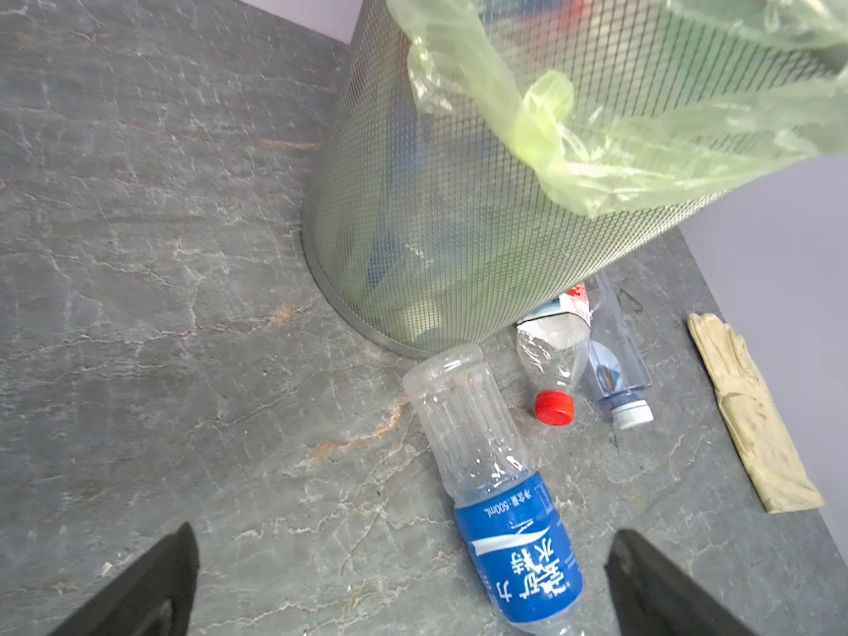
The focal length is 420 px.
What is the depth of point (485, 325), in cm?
31.4
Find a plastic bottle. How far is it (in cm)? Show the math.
Pixel: (505, 514)
Endpoints: (464, 539), (552, 501)
Size in pixels = √((552 - 464)² + (539 - 501)²) = 96 px
Actual size ≈ 6.2 cm
Depth = focal length × actual size / size in pixels = 420 × 6.2 / 96 = 27.1 cm
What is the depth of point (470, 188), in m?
0.207
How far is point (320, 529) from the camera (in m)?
0.270
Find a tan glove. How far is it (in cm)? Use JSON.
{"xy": [786, 490], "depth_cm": 51.3}
